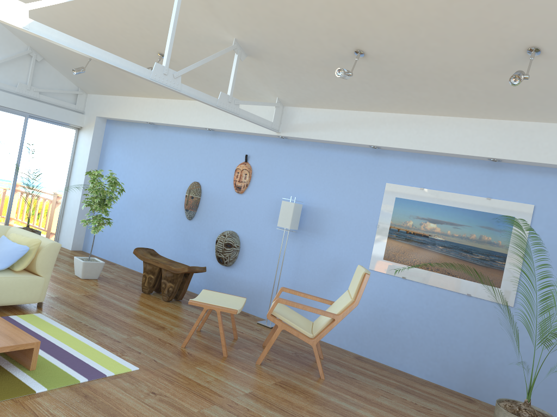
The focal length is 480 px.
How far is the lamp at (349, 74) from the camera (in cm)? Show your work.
Endpoints: (337, 77), (363, 51)
Real size ≈ 32.0 cm
Apparent size = √((363 - 337)² + (77 - 51)²) = 37 px
Distance = focal length · real size / apparent size = 480 · 32.0 / 37 = 415.1 cm
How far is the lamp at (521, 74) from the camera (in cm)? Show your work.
Endpoints: (538, 47), (514, 86)
Real size ≈ 32.4 cm
Apparent size = √((538 - 514)² + (86 - 47)²) = 46 px
Distance = focal length · real size / apparent size = 480 · 32.4 / 46 = 338.1 cm
